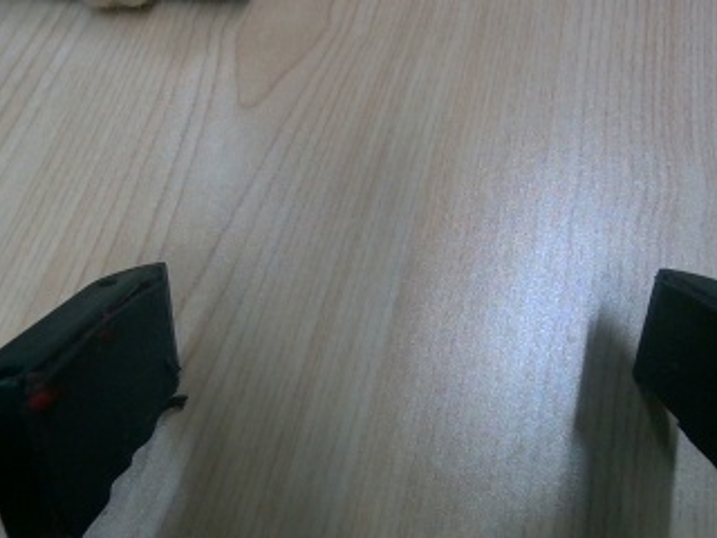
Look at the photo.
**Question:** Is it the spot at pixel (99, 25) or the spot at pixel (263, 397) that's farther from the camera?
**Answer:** spot at pixel (99, 25)

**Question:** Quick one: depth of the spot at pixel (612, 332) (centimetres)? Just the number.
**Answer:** 10.0

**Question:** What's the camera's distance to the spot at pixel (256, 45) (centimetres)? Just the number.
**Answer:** 12.8

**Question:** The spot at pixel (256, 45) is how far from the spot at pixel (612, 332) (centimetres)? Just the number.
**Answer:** 11.1

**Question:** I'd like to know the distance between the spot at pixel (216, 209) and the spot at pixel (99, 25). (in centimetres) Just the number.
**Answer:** 6.8

